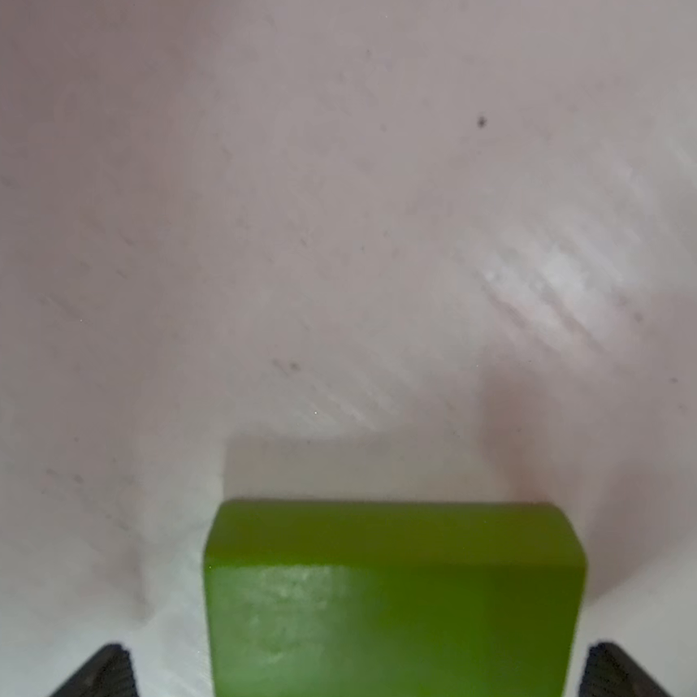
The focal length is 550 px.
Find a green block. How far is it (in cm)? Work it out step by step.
Position in the image: (367, 602)
Opposite edges: (206, 599), (579, 604)
Apparent span = sqrt((579 - 206)^2 + (604 - 599)^2) = 373 px
True span ≈ 6.0 cm
Distance from the camera = focal length * true span / apparent span = 550 * 6.0 / 373 = 8.8 cm
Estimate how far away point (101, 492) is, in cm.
9.7
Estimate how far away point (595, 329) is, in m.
0.087
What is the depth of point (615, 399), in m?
0.091
